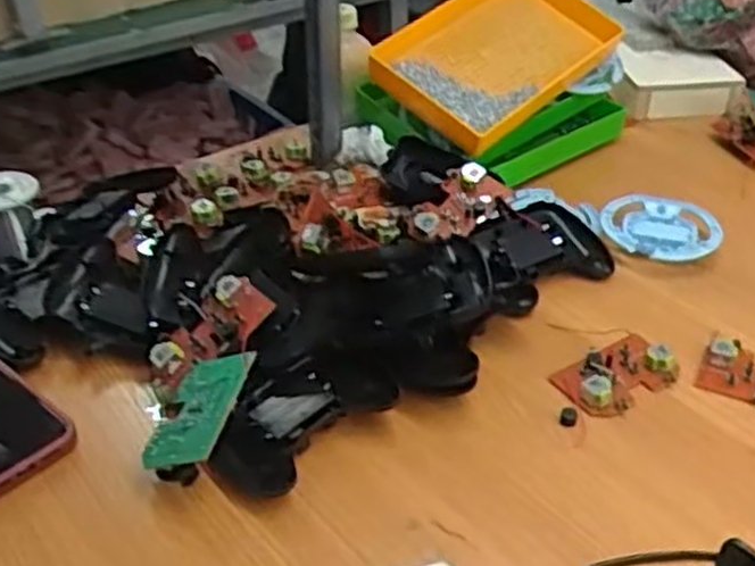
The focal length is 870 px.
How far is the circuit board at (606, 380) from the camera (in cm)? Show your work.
Endpoints: (571, 403), (668, 347)
True span ≈ 8.2 cm
Span in pixels = √((668 - 571)² + (403 - 347)²) = 112 px
Depth = focal length · true span / span in pixels = 870 · 8.2 / 112 = 63.7 cm
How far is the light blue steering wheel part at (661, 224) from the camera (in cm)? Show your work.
Endpoints: (598, 217), (723, 240)
True span ≈ 11.6 cm
Span in pixels = √((723 - 598)² + (240 - 217)²) = 127 px
Depth = focal length · true span / span in pixels = 870 · 11.6 / 127 = 79.5 cm
